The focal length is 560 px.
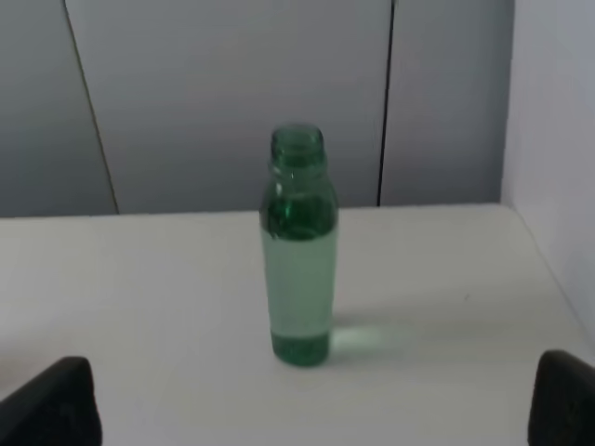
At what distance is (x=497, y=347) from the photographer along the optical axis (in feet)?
1.871

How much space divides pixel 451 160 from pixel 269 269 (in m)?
0.456

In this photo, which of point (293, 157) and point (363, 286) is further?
point (363, 286)

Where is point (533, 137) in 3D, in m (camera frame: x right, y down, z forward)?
(0.289, -0.108, 0.708)

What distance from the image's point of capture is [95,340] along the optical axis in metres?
0.570

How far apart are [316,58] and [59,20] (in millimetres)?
316

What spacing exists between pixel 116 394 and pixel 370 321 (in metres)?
0.258

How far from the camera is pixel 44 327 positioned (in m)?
0.583

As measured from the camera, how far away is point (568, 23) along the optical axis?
1.950 feet

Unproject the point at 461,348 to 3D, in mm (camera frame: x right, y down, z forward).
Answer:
(161, 124, 568)

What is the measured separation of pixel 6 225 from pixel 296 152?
1.606 ft

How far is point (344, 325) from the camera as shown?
1.933 feet

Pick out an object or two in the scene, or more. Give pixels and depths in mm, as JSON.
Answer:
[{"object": "bottle", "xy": [300, 251], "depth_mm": 459}]

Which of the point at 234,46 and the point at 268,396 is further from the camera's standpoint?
the point at 234,46

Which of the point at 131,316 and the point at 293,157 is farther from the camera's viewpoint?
the point at 131,316

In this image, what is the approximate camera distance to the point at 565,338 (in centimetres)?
58.4

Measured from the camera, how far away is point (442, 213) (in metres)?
0.762

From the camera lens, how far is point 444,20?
2.339 feet
